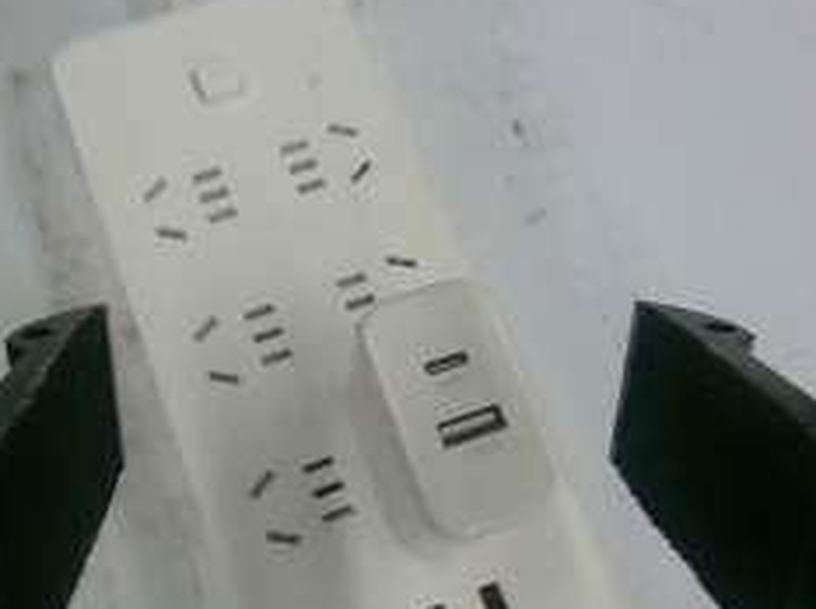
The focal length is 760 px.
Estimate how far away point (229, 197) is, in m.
0.202
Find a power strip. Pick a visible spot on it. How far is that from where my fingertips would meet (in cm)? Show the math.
Where the fingertips would meet: pixel (367, 442), depth ≈ 11.2 cm
Power strip: pixel (397, 533), depth ≈ 17.8 cm
Forward = object depth - fingertip depth = 17.8 - 11.2 = 6.6 cm
Right of the fingertips ≈ 1.2 cm
Down from the fingertips ≈ 2.5 cm
Total distance = √(forward² + right² + down²) = √(6.6² + 1.2² + 2.5²) = 7.2 cm
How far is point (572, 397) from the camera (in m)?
0.219
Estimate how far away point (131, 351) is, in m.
0.220
